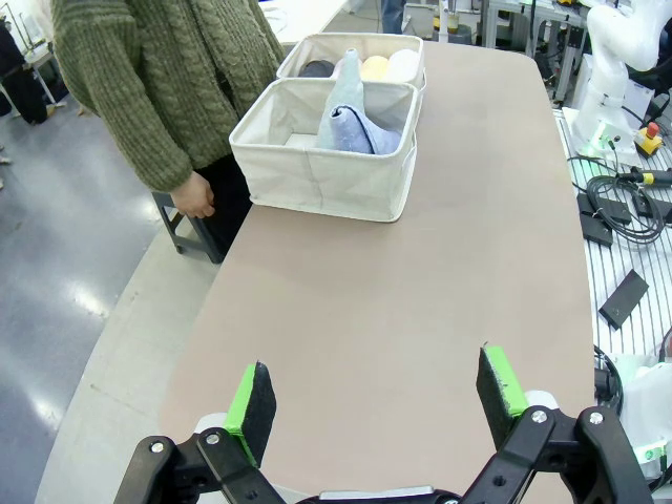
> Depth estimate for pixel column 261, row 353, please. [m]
0.514 meters
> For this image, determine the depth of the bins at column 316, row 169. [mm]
564 millimeters
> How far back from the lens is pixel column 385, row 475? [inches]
15.9 inches
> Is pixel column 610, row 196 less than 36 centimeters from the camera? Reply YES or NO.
NO
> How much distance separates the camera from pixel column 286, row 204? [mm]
652 millimeters
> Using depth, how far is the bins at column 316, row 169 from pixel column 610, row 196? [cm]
76.3 centimeters
